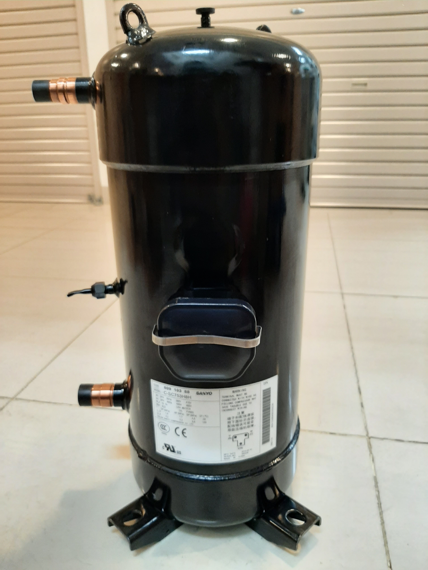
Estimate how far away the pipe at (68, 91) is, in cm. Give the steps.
Endpoints: (31, 91), (97, 91)
True span ≈ 6.7 cm
Span in the image = 97 - 31 = 66 px
Focal length ≈ 430 px
Depth = focal length * true span / span in the image = 430 * 6.7 / 66 = 43.7 cm
